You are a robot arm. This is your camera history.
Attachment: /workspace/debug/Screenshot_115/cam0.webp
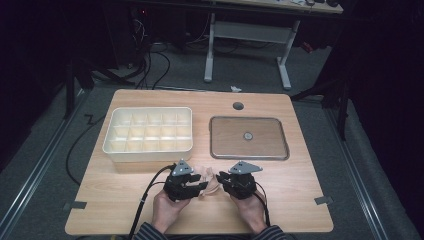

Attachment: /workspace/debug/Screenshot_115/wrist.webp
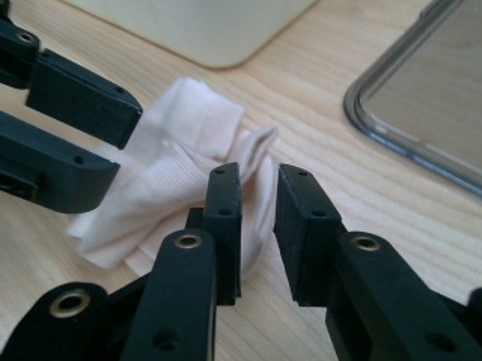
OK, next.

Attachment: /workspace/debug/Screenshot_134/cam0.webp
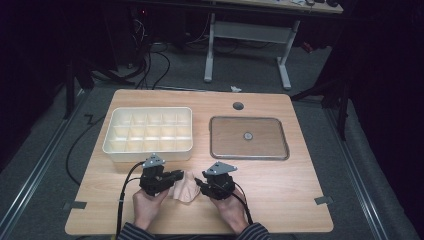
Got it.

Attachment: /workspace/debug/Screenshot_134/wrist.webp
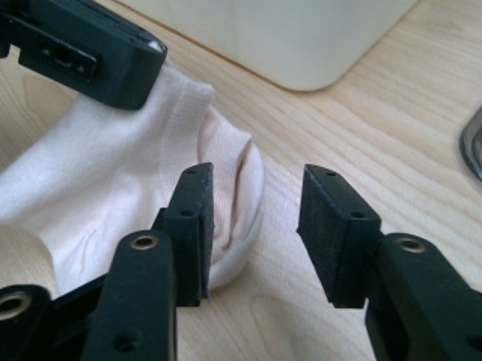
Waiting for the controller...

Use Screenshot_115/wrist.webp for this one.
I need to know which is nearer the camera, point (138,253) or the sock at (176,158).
The sock at (176,158), it seems.
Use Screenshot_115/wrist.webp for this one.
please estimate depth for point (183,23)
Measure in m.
It's about 0.200 m away.
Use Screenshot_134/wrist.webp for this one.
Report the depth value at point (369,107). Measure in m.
0.184 m.
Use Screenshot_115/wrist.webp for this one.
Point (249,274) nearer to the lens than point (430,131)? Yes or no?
Yes
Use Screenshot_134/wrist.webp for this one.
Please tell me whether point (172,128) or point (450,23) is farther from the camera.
Point (450,23) is farther.
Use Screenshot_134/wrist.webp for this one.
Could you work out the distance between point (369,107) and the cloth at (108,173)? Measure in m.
Best guess: 0.145 m.
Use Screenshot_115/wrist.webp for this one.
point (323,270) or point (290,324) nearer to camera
Point (323,270) is closer to the camera.
